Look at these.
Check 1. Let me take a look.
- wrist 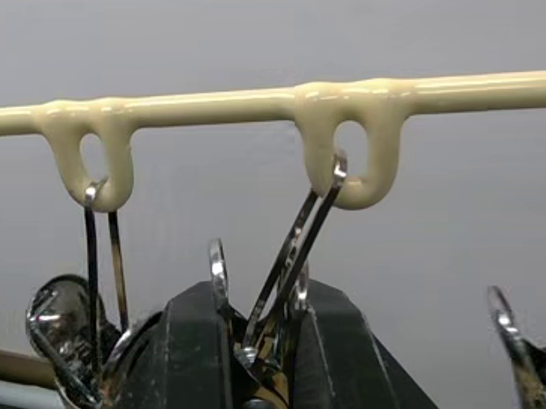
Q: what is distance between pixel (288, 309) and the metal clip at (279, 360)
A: About 0.008 metres.
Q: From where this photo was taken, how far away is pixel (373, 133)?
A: Estimated at 0.093 metres.
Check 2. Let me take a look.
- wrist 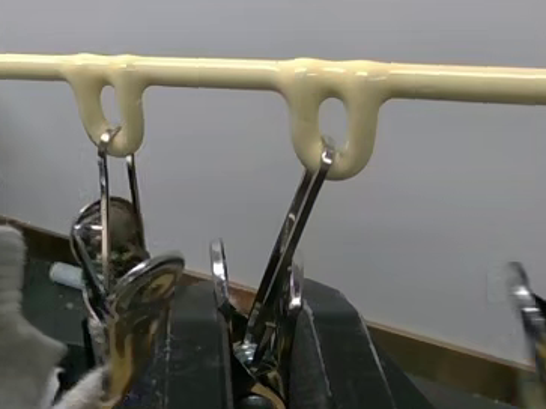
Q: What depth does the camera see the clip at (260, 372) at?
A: 0.089 metres or so.
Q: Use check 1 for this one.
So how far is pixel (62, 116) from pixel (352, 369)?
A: Best guess: 0.063 metres.
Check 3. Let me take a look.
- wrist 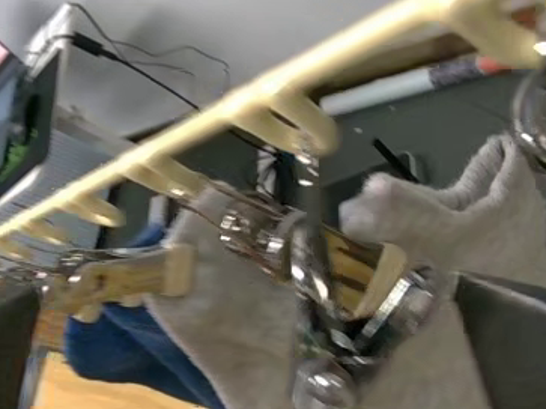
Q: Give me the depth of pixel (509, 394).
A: Somewhere near 0.089 metres.
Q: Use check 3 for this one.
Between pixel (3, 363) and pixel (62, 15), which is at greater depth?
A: pixel (62, 15)
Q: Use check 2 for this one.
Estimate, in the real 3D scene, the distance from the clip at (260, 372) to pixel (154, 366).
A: Roughly 0.023 metres in a straight line.
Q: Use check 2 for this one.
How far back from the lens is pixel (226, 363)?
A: Maybe 0.072 metres.
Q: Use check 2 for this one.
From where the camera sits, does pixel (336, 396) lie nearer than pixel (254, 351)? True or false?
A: True.
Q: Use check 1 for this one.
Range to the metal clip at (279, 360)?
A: Somewhere near 0.090 metres.
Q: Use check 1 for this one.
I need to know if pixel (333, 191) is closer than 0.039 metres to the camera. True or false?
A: False.
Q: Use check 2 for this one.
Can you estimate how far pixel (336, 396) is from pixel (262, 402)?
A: I get 0.024 metres.
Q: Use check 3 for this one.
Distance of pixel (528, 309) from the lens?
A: The depth is 0.089 metres.
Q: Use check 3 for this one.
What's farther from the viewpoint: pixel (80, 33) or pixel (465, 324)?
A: It's pixel (80, 33).
